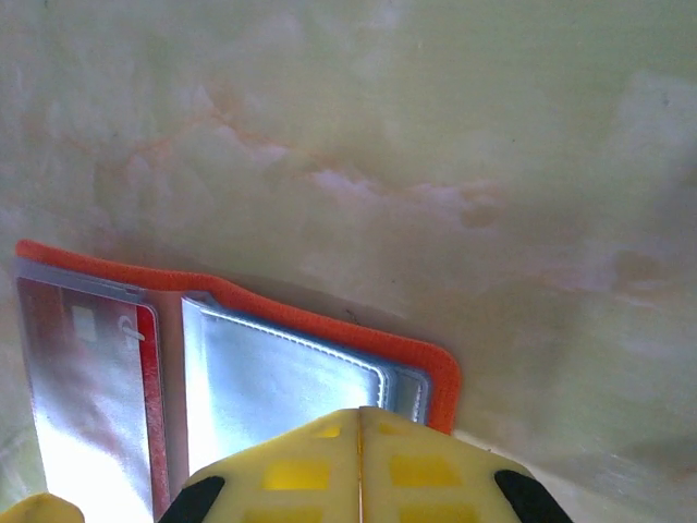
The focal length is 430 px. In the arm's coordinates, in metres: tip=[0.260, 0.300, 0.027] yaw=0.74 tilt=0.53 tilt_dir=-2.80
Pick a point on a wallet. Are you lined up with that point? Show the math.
Wallet: pixel (327, 316)
Where the gripper would land: (385, 397)
Offset right in the picture ≈ -0.016 m
Offset up in the picture ≈ 0.020 m
Picture right, in the arm's axes = (cos(yaw), sin(yaw)) = (cos(0.74), sin(0.74)) = (0.738, 0.674)
Picture up, in the arm's axes = (-sin(yaw), cos(yaw)) = (-0.674, 0.738)
Move = offset right × picture right + offset up × picture up = -0.016 × (0.738, 0.674) + 0.020 × (-0.674, 0.738) = (-0.025, 0.004) m
Target = tip + move = (0.260, 0.300) + (-0.025, 0.004) = (0.235, 0.304) m
Distance to move = √((-0.025)² + 0.004²) = 0.025 m
Lined up (within 0.02 m)? 0.025 ≥ 0.02, so no
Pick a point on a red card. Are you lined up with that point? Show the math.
Red card: pixel (87, 371)
Where the gripper would land: (385, 397)
Offset right in the picture ≈ -0.102 m
Offset up in the picture ≈ -0.008 m, after correcting for the viewing angle (in raw pixels, the point is above the landing spot)
Picture right, in the arm's axes = (cos(yaw), sin(yaw)) = (cos(0.74), sin(0.74)) = (0.738, 0.674)
Picture up, in the arm's axes = (-sin(yaw), cos(yaw)) = (-0.674, 0.738)
Move = offset right × picture right + offset up × picture up = -0.102 × (0.738, 0.674) + (-0.008) × (-0.674, 0.738) = (-0.070, -0.075) m
Target = tip + move = (0.260, 0.300) + (-0.070, -0.075) = (0.190, 0.225) m
Distance to move = √((-0.070)² + (-0.075)²) = 0.103 m
Lined up (within 0.02 m)? 0.103 ≥ 0.02, so no
